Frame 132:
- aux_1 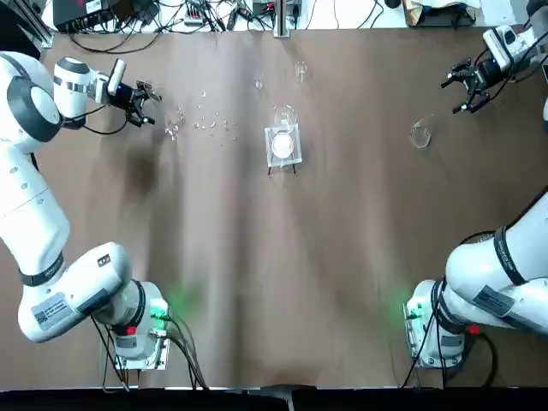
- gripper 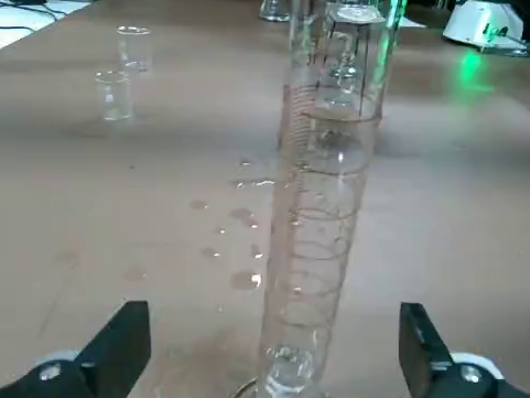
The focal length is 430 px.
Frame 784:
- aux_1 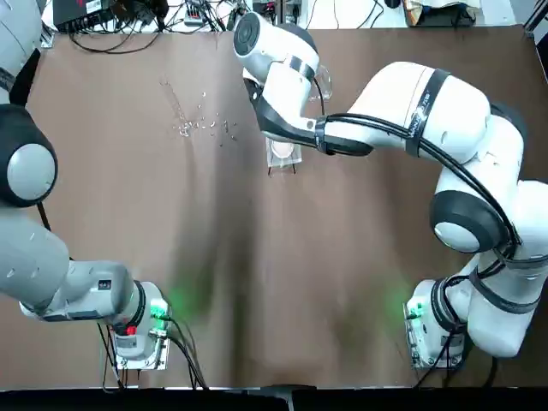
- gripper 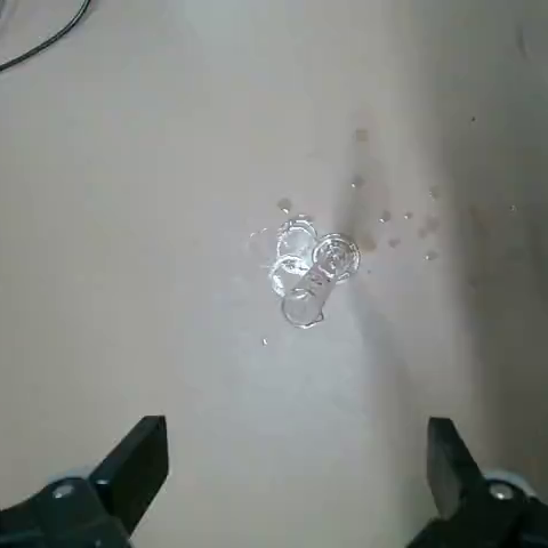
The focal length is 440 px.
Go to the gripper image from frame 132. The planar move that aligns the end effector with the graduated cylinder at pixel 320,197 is 15 mm right and 43 mm up.
